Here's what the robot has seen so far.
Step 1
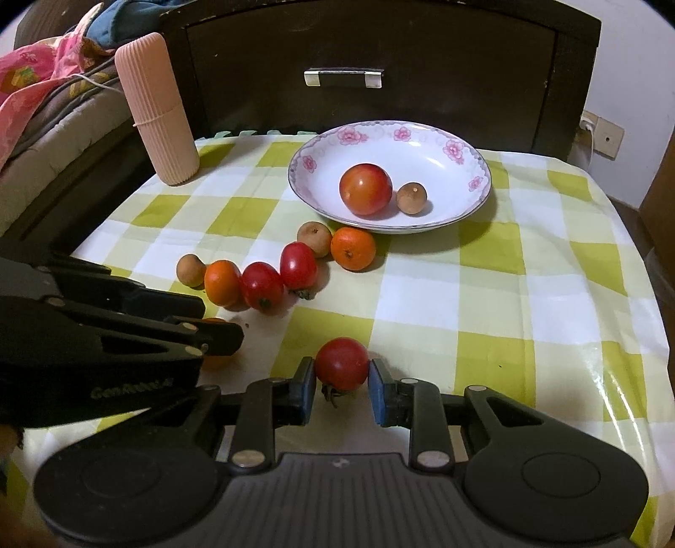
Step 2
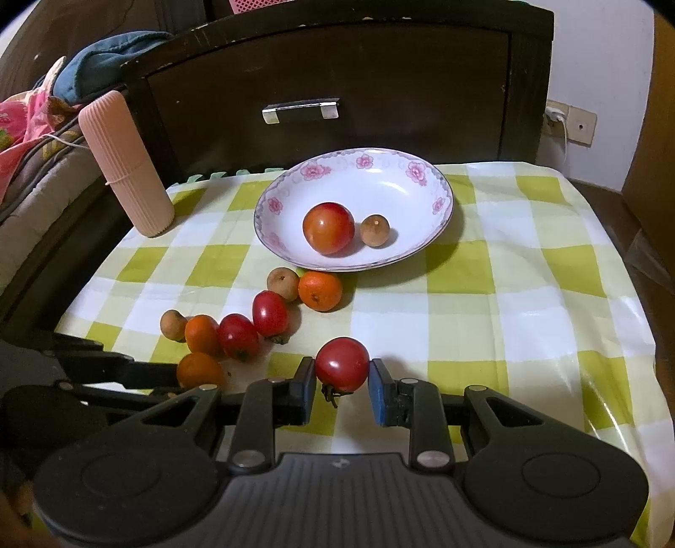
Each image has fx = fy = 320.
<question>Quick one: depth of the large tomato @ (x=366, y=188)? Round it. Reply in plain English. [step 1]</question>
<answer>The large tomato @ (x=366, y=188) is at a depth of 24 centimetres.</answer>
